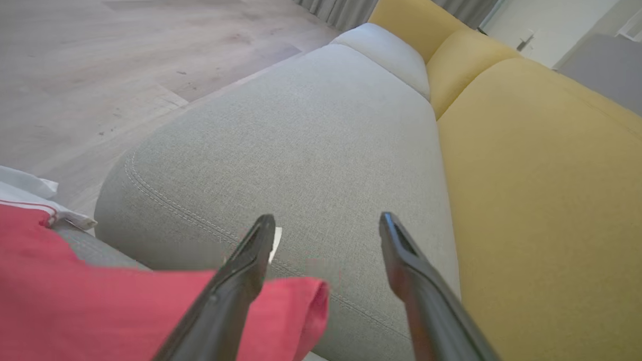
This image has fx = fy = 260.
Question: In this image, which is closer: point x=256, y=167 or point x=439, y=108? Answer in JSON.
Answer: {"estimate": "point x=256, y=167"}

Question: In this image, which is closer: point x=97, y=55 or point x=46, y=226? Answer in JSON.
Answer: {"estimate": "point x=46, y=226"}

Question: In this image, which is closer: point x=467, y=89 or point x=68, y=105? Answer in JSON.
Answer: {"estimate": "point x=68, y=105"}

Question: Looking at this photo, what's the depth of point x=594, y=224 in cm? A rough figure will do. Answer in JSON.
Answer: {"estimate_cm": 34}

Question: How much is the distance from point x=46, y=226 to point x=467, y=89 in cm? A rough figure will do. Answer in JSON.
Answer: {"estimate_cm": 130}

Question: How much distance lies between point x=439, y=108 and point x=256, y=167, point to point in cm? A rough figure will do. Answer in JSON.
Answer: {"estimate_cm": 113}

